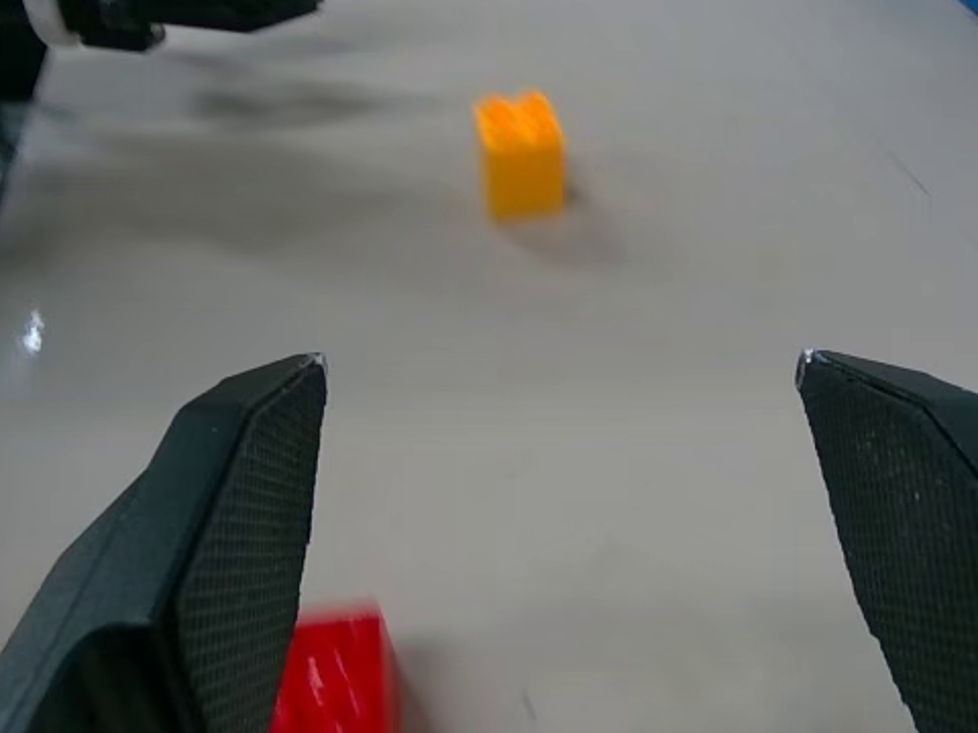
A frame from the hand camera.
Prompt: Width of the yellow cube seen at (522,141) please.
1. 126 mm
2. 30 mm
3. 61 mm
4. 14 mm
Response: 2.

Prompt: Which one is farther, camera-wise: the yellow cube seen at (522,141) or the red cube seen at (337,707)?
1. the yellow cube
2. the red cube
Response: 1.

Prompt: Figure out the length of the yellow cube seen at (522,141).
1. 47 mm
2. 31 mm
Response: 1.

